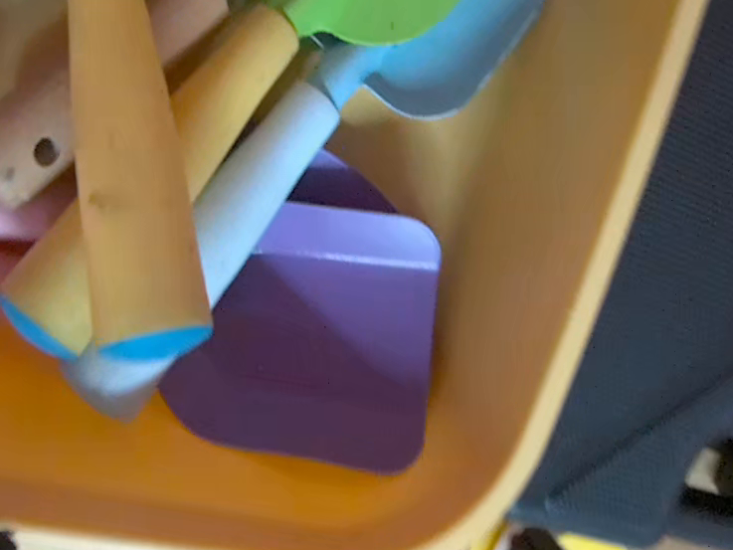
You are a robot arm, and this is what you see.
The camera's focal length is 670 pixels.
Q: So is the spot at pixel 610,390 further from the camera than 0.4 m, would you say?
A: No
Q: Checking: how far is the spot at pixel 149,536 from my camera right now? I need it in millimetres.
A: 157 mm
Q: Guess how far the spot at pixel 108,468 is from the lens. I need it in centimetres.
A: 16.4 cm
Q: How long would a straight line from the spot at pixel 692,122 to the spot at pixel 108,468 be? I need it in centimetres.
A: 17.7 cm
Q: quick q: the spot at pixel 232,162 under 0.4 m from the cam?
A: Yes
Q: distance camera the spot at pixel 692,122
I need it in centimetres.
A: 19.7 cm
